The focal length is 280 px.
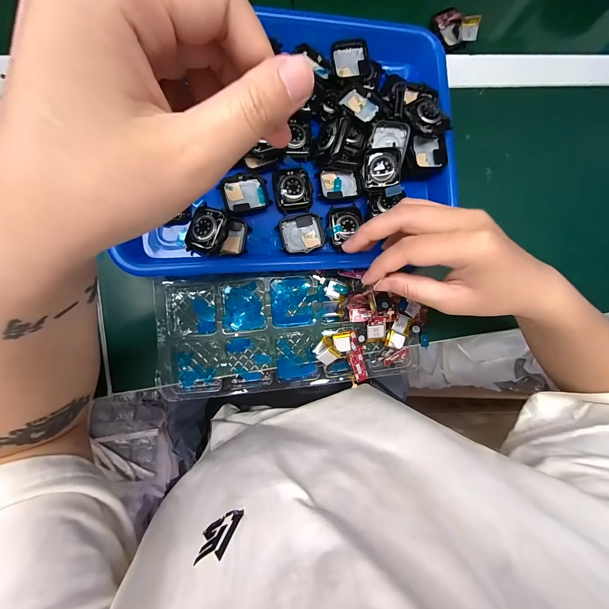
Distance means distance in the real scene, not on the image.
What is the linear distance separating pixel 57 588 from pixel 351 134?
379mm

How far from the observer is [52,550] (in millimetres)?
157

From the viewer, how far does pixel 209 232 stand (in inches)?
10.06

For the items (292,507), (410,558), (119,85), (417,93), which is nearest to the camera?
(119,85)

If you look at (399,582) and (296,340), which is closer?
(399,582)

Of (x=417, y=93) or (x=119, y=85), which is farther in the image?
(x=417, y=93)

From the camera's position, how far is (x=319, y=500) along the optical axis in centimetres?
22.7

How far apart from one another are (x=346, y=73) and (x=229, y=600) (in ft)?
1.405

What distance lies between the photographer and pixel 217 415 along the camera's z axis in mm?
443

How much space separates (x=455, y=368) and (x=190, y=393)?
812 mm

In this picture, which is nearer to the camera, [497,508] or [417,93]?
[497,508]

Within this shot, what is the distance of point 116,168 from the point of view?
0.083 m

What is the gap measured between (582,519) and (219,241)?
0.327 meters

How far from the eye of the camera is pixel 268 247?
28.1 centimetres

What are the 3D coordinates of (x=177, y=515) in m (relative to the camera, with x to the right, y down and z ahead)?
(-0.105, 0.175, 0.234)

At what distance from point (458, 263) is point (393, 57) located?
10.66 inches

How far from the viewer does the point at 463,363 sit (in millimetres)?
837

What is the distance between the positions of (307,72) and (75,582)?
273 millimetres

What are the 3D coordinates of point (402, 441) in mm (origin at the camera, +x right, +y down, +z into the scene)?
(93, 131, 269)

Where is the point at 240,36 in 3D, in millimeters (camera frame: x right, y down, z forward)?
(-22, -91, 96)

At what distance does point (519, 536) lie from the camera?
0.584 feet

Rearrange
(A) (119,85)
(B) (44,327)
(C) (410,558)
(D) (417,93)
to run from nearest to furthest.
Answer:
(A) (119,85)
(B) (44,327)
(C) (410,558)
(D) (417,93)

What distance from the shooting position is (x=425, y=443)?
0.260 m
